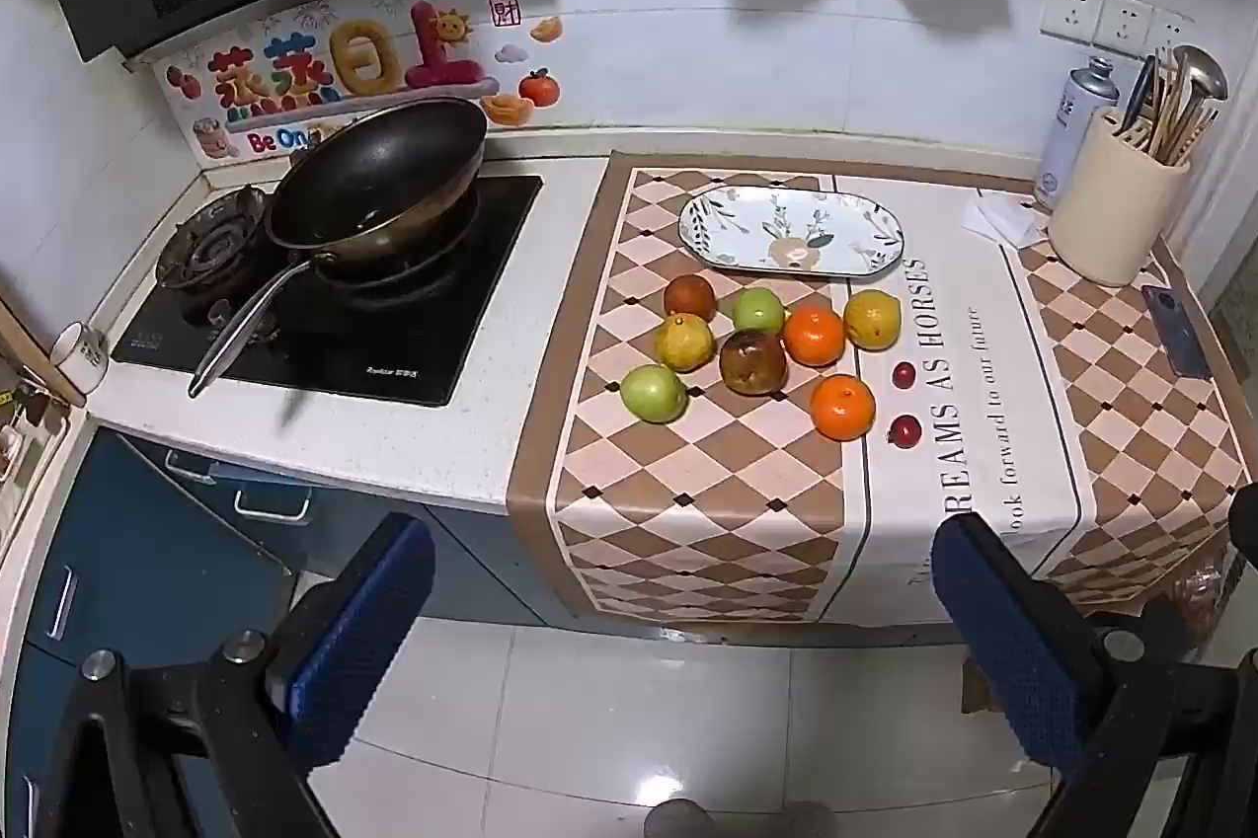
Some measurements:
Would panning the wrist camera slightly right bring the cream utensil holder at 1112,210 nearer the image centre?
Options: yes | no
yes

A person stands in front of the camera, facing it. Which of their hands, right or left, is farther from the cream utensil holder at 1112,210?
Options: right | left
right

